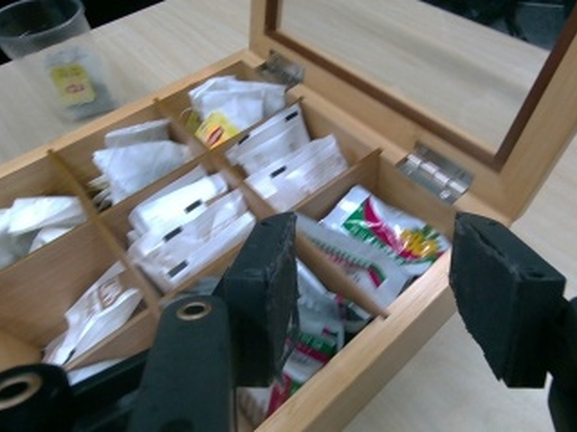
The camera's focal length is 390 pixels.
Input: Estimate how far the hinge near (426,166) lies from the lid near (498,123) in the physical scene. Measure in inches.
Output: ~1.6 in.
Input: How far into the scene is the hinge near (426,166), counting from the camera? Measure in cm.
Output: ~21.3 cm.
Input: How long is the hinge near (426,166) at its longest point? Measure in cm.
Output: ~3.7 cm.
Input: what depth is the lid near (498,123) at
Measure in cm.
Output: ~19.6 cm.
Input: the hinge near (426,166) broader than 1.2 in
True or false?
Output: False.
